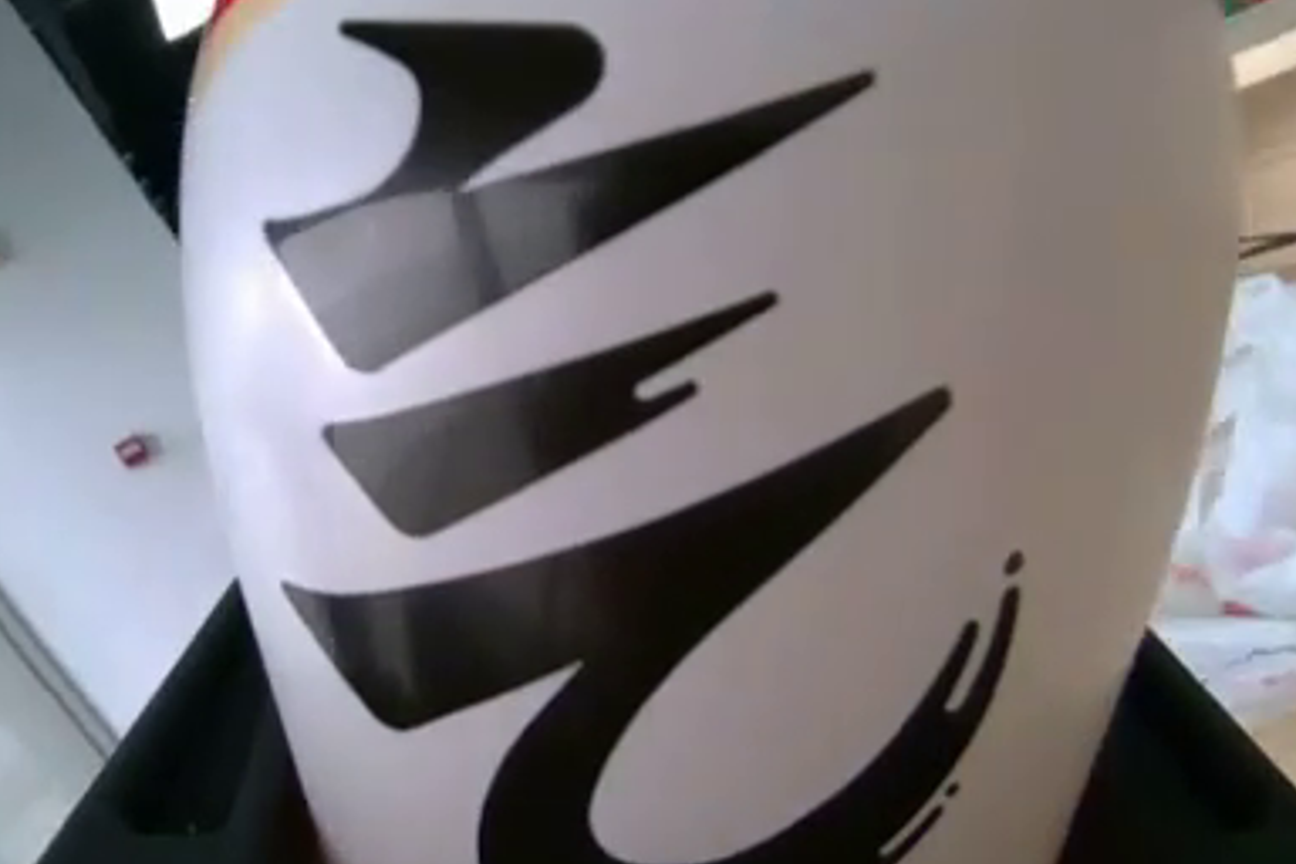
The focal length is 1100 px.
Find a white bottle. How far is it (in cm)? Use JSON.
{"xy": [717, 227], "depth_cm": 5.5}
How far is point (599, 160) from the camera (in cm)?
5.5
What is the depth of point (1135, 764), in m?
0.085
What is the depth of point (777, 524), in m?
0.061
